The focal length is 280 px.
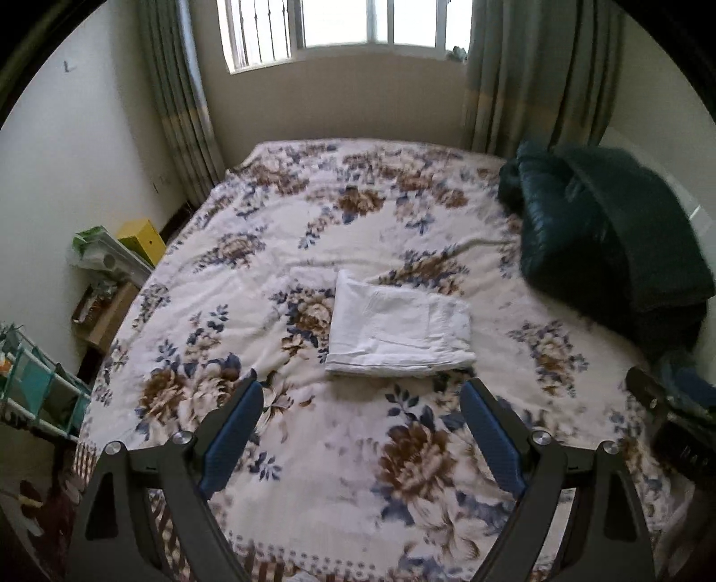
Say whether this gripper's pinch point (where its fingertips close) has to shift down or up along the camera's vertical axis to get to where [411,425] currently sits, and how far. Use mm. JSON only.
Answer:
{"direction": "down", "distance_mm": 197}

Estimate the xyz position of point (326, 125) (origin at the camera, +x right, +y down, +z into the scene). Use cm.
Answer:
(-20.9, -105.0, 137.9)

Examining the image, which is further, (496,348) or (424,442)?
(496,348)

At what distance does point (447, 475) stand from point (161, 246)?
178.2cm

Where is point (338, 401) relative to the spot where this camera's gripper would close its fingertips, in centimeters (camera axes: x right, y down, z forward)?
(-4.4, 15.6, 37.6)

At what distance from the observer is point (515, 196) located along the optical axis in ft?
2.766

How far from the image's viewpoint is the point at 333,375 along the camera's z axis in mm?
538

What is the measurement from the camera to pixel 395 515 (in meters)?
0.369

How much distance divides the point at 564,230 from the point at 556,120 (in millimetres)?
1072

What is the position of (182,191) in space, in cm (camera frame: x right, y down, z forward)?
(-141.2, -87.6, 170.6)

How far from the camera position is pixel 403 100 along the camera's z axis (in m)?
1.195

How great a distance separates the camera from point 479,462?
42.0 cm

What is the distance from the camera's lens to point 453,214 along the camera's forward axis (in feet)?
2.786

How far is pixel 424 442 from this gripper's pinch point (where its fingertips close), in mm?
411

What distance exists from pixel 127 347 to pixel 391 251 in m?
0.838

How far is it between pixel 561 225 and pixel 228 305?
911mm

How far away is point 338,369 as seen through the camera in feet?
1.646

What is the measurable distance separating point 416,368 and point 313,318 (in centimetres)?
25.7

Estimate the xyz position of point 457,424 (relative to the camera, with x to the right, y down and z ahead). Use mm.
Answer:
(184, 236, 472)

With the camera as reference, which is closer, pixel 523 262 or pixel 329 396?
pixel 329 396

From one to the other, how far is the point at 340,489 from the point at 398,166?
44.23 inches

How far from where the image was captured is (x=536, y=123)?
1.063m

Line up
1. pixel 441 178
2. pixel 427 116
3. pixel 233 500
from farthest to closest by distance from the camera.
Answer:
pixel 427 116 → pixel 441 178 → pixel 233 500

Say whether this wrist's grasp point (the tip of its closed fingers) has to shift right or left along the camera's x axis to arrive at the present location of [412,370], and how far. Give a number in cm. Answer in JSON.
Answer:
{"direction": "right", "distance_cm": 9.7}

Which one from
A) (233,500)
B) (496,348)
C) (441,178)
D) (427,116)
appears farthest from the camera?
(427,116)

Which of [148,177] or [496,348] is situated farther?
[148,177]

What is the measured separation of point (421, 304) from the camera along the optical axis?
0.606 m
